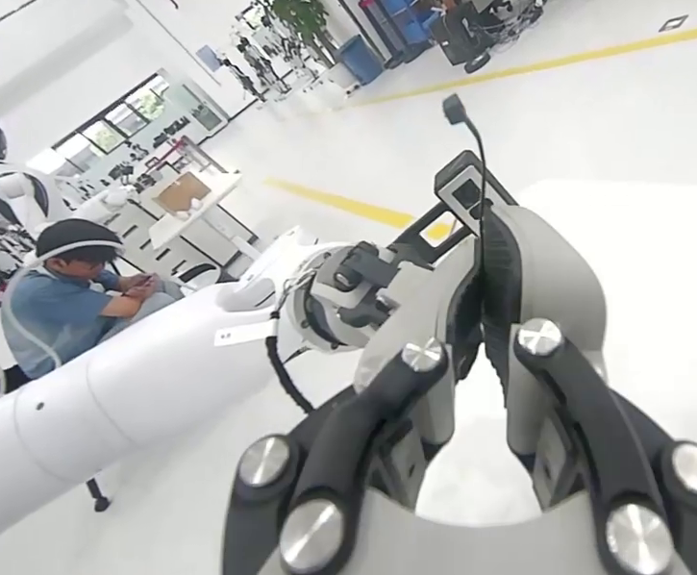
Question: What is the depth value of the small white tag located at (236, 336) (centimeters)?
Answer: 32

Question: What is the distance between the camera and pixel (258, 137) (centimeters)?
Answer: 634

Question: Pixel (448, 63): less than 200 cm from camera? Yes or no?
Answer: No.

